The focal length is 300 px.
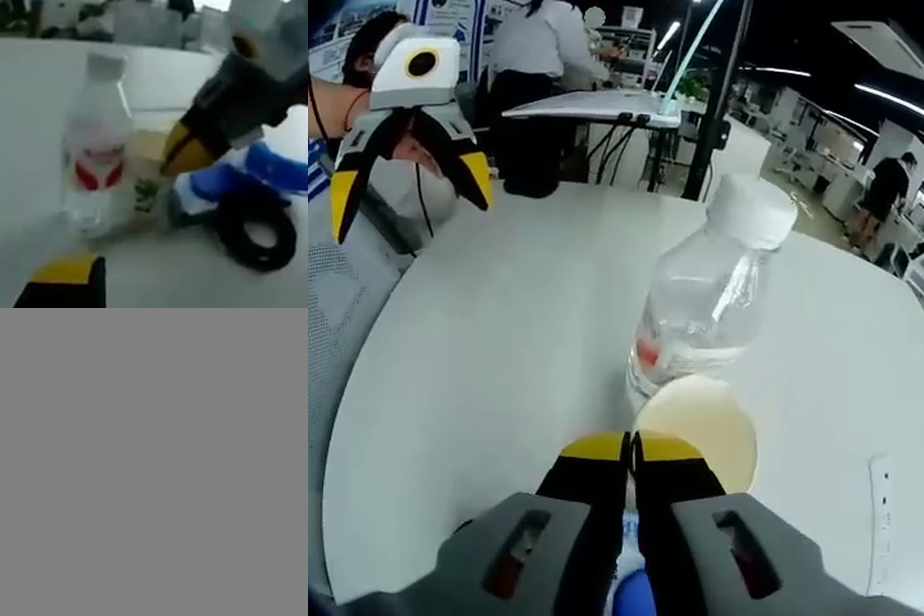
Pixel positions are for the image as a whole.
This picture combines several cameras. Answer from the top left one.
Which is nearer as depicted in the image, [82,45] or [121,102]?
[121,102]

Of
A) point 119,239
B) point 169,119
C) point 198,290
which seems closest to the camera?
point 198,290

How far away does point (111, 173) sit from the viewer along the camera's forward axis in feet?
0.841

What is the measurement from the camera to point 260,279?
27.9 cm

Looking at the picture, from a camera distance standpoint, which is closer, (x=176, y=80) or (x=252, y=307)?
(x=252, y=307)

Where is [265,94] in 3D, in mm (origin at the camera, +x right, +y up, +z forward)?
(97, 52, 246)

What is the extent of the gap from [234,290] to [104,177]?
16.3cm

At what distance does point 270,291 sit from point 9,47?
91.1 centimetres

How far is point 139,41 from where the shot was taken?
1.724m

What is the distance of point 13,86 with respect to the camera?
0.568m

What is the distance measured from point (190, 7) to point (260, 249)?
79.73 inches

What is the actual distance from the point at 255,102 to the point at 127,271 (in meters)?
0.195

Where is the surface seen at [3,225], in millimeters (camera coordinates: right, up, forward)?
(-157, -74, 273)

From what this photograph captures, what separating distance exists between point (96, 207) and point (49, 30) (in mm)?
2918

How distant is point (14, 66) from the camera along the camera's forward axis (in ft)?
2.176

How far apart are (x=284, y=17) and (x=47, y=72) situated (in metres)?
0.609

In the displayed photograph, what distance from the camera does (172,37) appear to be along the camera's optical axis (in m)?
1.811

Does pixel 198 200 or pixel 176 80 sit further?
pixel 176 80

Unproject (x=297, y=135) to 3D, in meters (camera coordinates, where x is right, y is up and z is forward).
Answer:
(0.351, 0.042, 0.673)

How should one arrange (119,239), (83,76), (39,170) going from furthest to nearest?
(83,76) → (39,170) → (119,239)

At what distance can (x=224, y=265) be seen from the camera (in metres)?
0.290

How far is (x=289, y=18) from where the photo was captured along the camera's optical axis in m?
0.195

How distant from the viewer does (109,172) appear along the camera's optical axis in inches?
9.99
